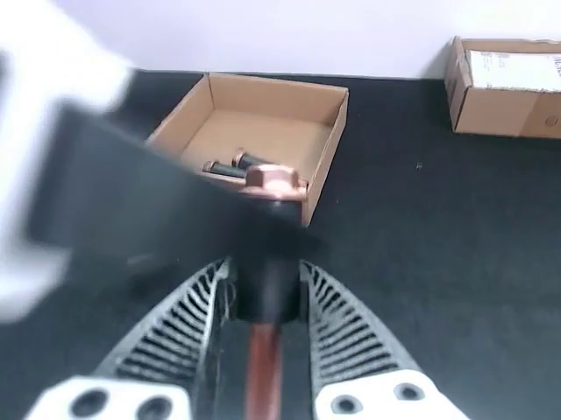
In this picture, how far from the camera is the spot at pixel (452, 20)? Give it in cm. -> It's about 41.5 cm away.
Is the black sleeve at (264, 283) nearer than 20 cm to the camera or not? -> yep
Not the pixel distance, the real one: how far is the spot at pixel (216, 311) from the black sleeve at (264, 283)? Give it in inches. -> Straight line: 0.8 in.
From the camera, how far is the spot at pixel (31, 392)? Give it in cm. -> The spot at pixel (31, 392) sits about 24.4 cm away.
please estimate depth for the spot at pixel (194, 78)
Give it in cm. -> Somewhere near 53.0 cm.
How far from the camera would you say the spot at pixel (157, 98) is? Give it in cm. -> Somewhere near 49.9 cm.
